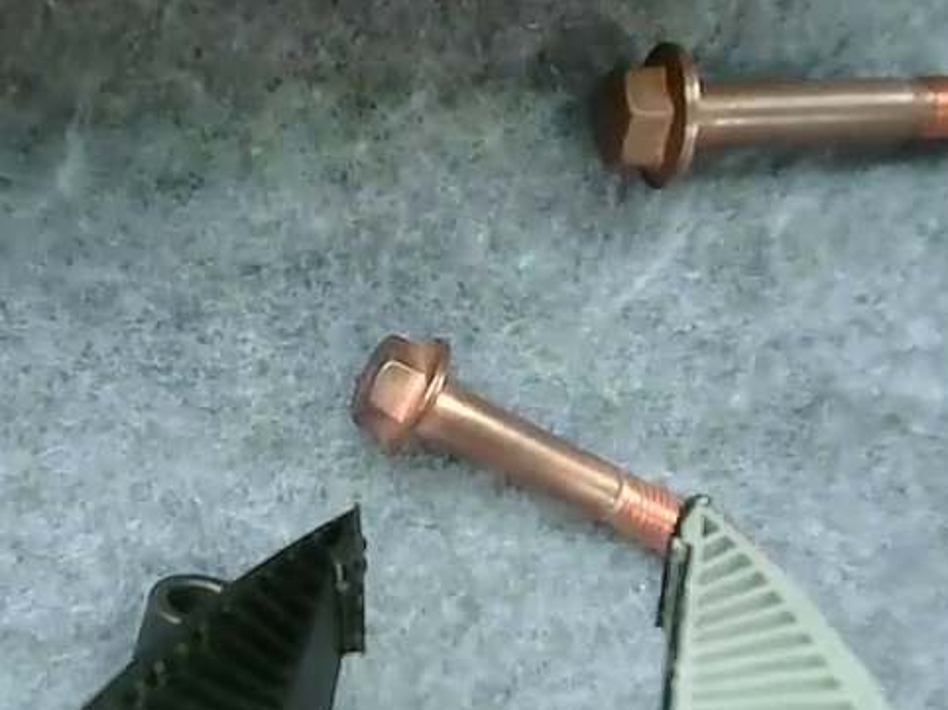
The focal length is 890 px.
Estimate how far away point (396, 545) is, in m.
0.156
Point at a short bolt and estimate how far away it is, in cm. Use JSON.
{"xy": [500, 445], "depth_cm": 14.6}
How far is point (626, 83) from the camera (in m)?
0.127
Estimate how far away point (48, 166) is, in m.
0.139
